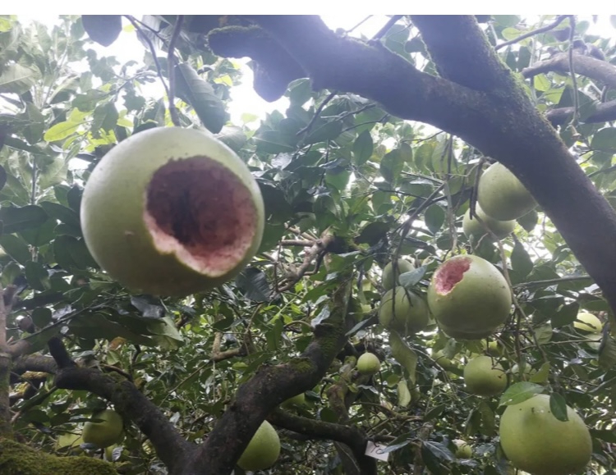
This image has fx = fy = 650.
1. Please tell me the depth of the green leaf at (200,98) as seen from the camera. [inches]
About 26in.
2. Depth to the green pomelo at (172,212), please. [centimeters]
About 60cm.
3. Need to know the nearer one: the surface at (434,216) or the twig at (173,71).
The twig at (173,71).
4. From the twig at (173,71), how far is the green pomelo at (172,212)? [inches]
About 5in.
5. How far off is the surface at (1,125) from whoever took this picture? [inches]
About 34in.
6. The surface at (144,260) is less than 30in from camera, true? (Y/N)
Y.
